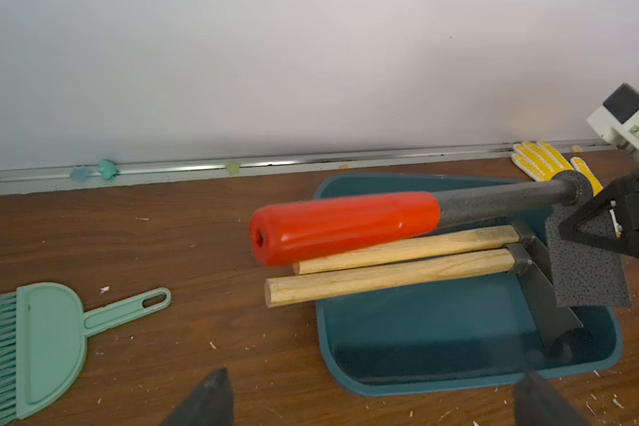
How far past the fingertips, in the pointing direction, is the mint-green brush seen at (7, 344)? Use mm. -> Around 178 mm forward.
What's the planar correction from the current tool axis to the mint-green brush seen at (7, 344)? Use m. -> Move the gripper 0.339 m left and 0.204 m down.
